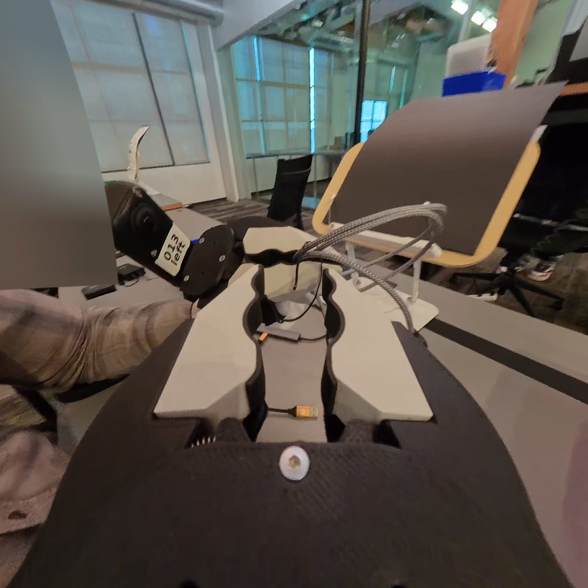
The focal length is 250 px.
Is the spot at (77, 25) nearer to the point the photo was taken from than the spot at (270, 52)? yes
Is the spot at (341, 431) nearer to the point the photo was taken from than the spot at (443, 325)? yes
Is the spot at (241, 70) nearer to the point the photo was taken from than the spot at (563, 141)? no
Give the depth of the spot at (501, 424) relative to the camera. I need it in centimetres. Number only. 32
Estimate the true distance between the spot at (241, 70) and the spot at (77, 25). I need it in centimetres. Number only. 238
Estimate the true distance between the spot at (443, 325) and the spot at (563, 141). I need it in centimetres. Number only. 185
